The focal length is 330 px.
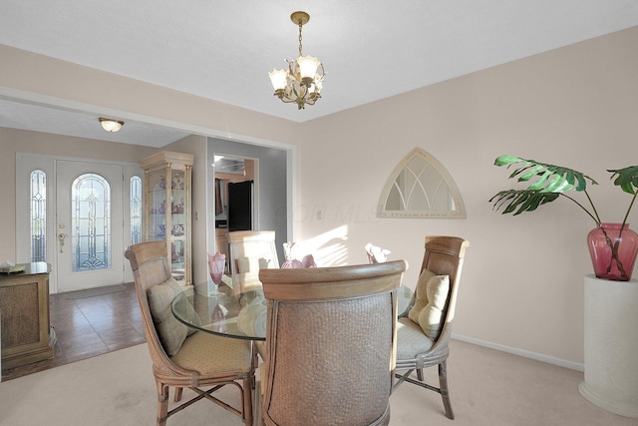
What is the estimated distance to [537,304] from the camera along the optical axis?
2684mm

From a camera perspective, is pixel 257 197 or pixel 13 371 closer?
pixel 13 371

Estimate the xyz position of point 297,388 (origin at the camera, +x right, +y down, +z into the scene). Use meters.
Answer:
(-0.07, 0.57, 1.07)

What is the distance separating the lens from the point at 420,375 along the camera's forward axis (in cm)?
232

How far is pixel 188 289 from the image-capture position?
234cm

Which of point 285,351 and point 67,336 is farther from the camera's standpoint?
point 67,336

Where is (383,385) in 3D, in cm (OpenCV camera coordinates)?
(23, 62, 117)

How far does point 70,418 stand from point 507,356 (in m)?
3.19

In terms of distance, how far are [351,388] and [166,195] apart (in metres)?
4.55

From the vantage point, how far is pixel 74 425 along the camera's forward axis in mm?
1903

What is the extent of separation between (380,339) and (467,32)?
2251 mm

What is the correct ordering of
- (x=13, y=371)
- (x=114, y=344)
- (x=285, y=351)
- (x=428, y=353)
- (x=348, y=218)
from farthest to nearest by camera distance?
1. (x=348, y=218)
2. (x=114, y=344)
3. (x=13, y=371)
4. (x=428, y=353)
5. (x=285, y=351)

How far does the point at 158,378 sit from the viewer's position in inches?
64.8

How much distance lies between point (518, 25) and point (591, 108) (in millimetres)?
858

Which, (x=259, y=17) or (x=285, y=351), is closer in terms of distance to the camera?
(x=285, y=351)

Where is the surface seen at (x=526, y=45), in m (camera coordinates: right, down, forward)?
(1.61, -1.29, 2.53)

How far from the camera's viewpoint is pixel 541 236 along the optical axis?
8.70 ft

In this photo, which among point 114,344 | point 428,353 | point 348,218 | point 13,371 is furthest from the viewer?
point 348,218

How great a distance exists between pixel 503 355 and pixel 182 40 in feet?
11.7

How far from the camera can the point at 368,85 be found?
3277 millimetres

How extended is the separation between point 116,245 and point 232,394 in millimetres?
4447

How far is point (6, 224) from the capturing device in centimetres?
451

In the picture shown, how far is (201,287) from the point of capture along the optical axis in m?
2.47
